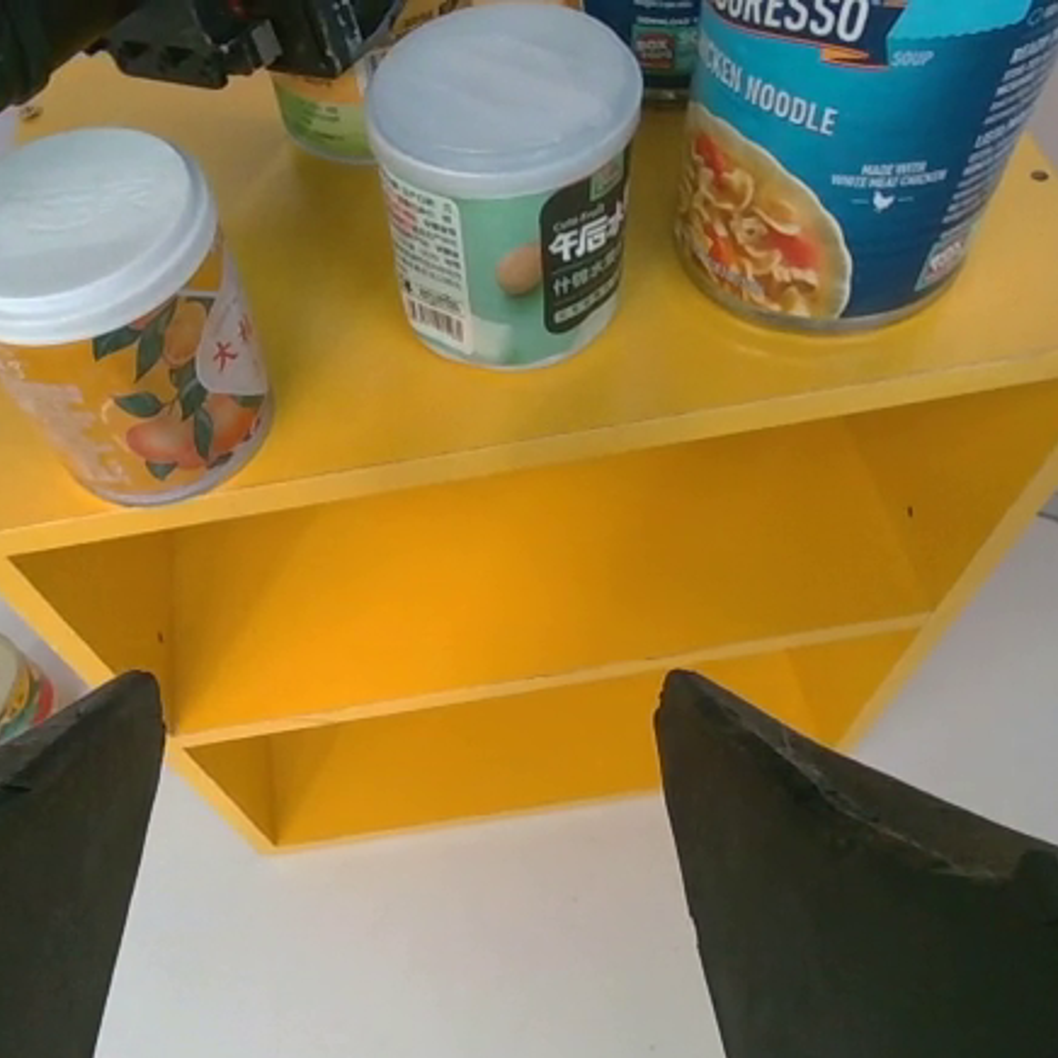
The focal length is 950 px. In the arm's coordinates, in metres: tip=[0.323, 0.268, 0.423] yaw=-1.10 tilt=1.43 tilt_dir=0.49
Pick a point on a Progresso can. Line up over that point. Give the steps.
Progresso can: pixel (852, 122)
Spot straight below the gripper: (505, 1005)
Offset right in the picture ~ 0.100 m
Offset up in the picture ~ 0.137 m
Picture right, in the arm's axes = (cos(yaw), sin(yaw)) = (cos(-1.10), sin(-1.10)) = (0.454, -0.891)
Picture up, in the arm's axes = (-sin(yaw), cos(yaw)) = (0.891, 0.454)
Move = offset right * picture right + offset up * picture up = 0.100 * (0.454, -0.891) + 0.137 * (0.891, 0.454) = (0.167, -0.027) m
Target = tip + move = (0.323, 0.268) + (0.167, -0.027) = (0.490, 0.241) m
Distance to move = sqrt(0.167**2 + (-0.027)**2) = 0.169 m
Lined up before moving (within 0.02 m)? 0.169 >= 0.02, so no
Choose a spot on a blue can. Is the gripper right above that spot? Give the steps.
Blue can: pixel (663, 61)
Spot straight below the gripper: (505, 1005)
Offset right in the picture ~ 0.078 m
Offset up in the picture ~ 0.248 m
Picture right, in the arm's axes = (cos(yaw), sin(yaw)) = (cos(-1.10), sin(-1.10)) = (0.454, -0.891)
Picture up, in the arm's axes = (-sin(yaw), cos(yaw)) = (0.891, 0.454)
Move = offset right * picture right + offset up * picture up = 0.078 * (0.454, -0.891) + 0.248 * (0.891, 0.454) = (0.256, 0.043) m
Target = tip + move = (0.323, 0.268) + (0.256, 0.043) = (0.579, 0.311) m
Distance to move = sqrt(0.256**2 + 0.043**2) = 0.260 m
Lined up (within 0.02 m)? 0.260 >= 0.02, so no
